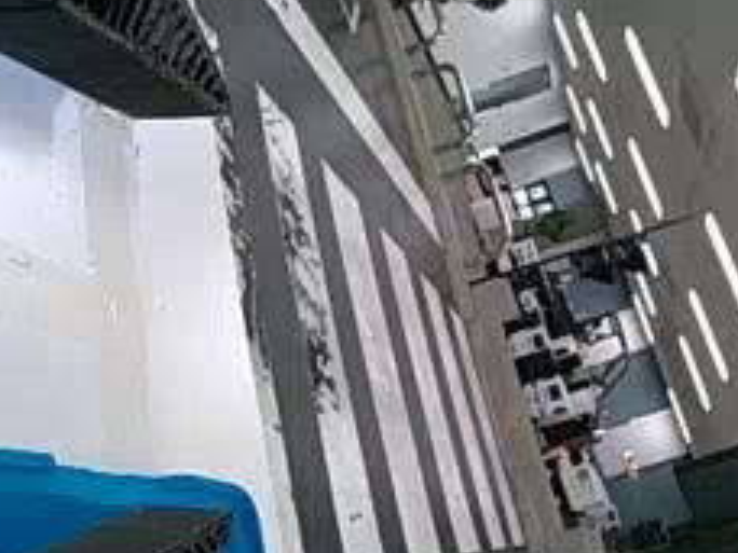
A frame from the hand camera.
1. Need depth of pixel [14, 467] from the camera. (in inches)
11.8 in
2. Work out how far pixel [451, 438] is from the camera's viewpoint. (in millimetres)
4754 mm
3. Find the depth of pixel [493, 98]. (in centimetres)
743.2 cm
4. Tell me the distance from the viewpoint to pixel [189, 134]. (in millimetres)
744 mm
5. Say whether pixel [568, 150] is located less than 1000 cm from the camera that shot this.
Yes
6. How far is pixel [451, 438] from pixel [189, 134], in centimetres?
426.6 cm
